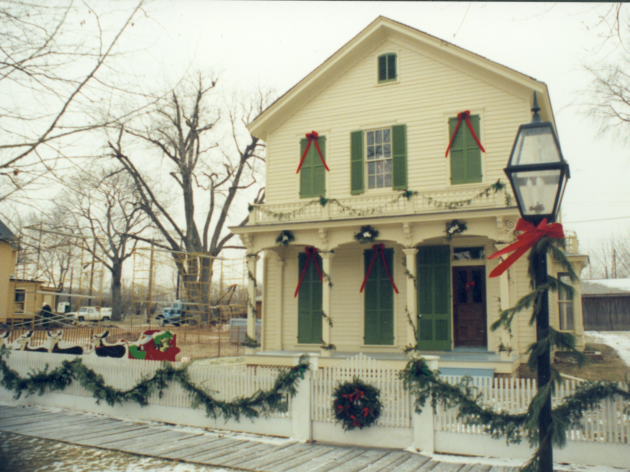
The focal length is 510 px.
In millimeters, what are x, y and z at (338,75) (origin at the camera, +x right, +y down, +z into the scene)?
(728, -5005, 15784)

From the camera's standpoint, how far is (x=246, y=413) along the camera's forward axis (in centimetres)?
835

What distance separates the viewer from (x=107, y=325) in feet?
115

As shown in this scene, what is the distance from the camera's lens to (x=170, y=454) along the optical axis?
724 centimetres

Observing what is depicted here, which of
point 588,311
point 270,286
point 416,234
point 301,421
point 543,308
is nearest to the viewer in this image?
point 543,308

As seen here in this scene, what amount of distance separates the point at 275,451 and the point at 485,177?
936 cm

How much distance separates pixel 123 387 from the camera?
982cm

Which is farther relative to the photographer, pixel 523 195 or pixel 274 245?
pixel 274 245

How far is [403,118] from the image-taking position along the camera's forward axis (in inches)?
581

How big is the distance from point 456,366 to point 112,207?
136 ft

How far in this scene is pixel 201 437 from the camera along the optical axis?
823cm

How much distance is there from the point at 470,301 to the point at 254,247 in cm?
628

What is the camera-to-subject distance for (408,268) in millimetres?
13076

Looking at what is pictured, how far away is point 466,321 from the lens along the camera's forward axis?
13.7 metres

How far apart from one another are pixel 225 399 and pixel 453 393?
151 inches

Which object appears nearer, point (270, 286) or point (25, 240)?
point (270, 286)

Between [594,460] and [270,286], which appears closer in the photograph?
[594,460]

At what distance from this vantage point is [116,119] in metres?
5.91

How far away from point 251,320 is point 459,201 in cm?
663

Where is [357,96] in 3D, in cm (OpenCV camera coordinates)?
(130, -427, 1550)

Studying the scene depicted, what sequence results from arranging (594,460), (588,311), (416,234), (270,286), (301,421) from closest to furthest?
(594,460), (301,421), (416,234), (270,286), (588,311)

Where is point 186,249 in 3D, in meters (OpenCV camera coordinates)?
(-9.11, 0.97, 36.07)

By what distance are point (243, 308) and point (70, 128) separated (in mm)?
34818
